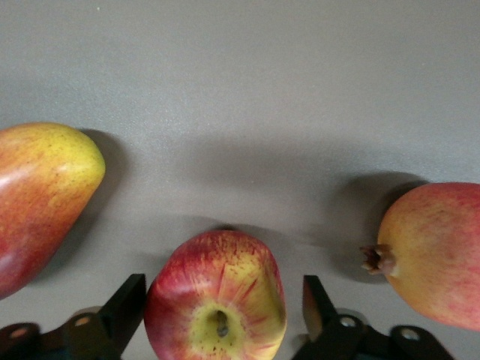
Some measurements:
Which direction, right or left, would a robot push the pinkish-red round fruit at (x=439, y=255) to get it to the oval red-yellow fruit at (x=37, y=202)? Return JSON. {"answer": "left"}
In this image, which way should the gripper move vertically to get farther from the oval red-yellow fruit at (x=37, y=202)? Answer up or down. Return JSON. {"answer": "down"}
